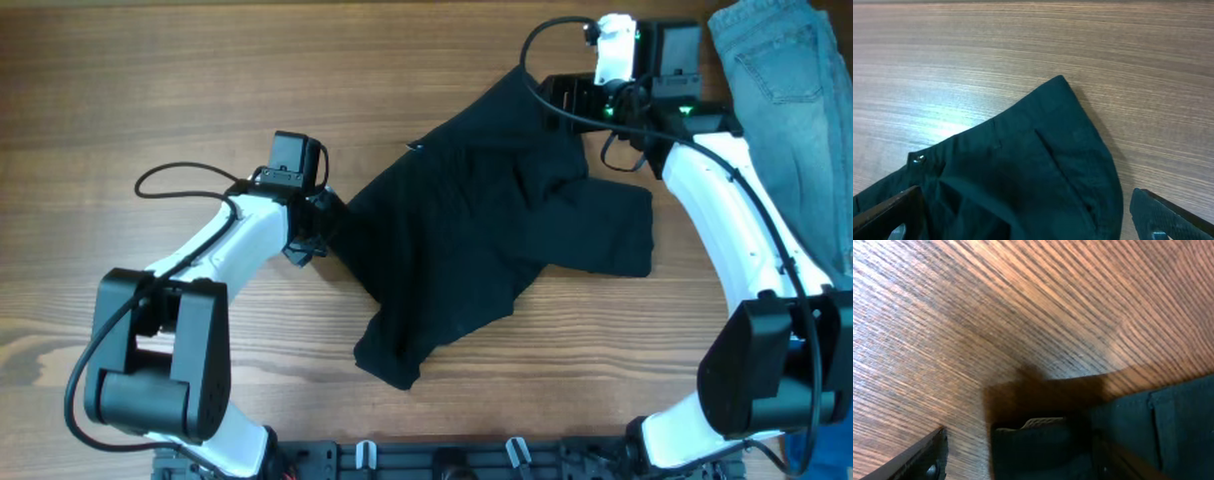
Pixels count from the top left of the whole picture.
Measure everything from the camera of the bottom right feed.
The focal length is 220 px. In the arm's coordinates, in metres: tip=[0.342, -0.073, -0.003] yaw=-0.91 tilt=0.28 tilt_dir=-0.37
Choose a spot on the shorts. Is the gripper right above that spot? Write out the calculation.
Shorts: pixel (1041, 453)
Spot straight below the gripper: (1015, 430)
Error right in the picture ≈ 0.012 m
Error up in the picture ≈ -0.014 m
Picture right, in the arm's axes = (cos(yaw), sin(yaw)) = (cos(-0.91), sin(-0.91)) = (0.614, -0.790)
Picture up, in the arm's axes = (-sin(yaw), cos(yaw)) = (0.790, 0.614)
Move = error right × picture right + error up × picture up = 0.012 × (0.614, -0.790) + (-0.014) × (0.790, 0.614) = (-0.004, -0.018) m
New position = tip + move = (0.342, -0.073) + (-0.004, -0.018) = (0.338, -0.091) m
Distance to move = √((-0.004)² + (-0.018)²) = 0.018 m
Lined up (within 0.02 m)? 0.018 < 0.02, so yes
